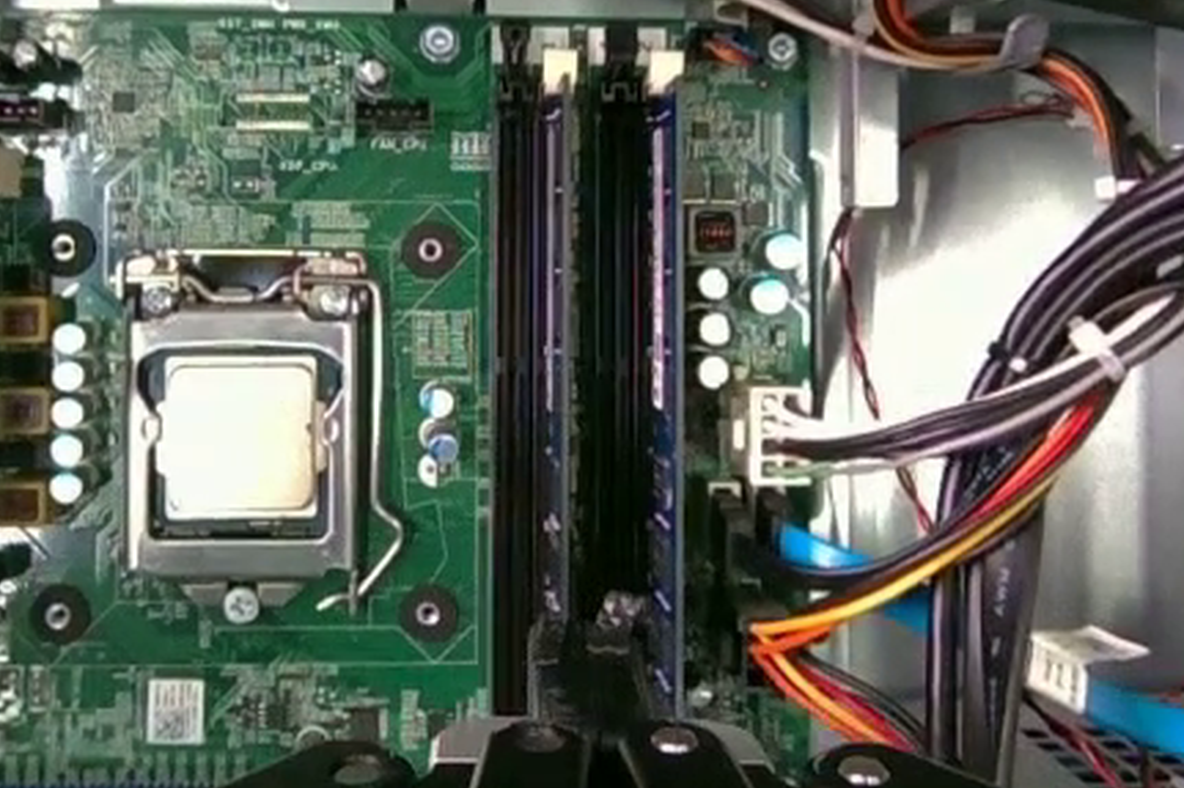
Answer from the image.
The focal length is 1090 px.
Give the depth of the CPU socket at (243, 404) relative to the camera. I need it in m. around 0.219 m
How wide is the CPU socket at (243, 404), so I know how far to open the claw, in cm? around 4.6 cm
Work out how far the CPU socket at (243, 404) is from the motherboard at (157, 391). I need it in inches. around 0.7 in
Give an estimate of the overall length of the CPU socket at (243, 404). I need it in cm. around 6.7 cm
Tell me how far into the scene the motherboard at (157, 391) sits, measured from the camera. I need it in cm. around 21.9 cm
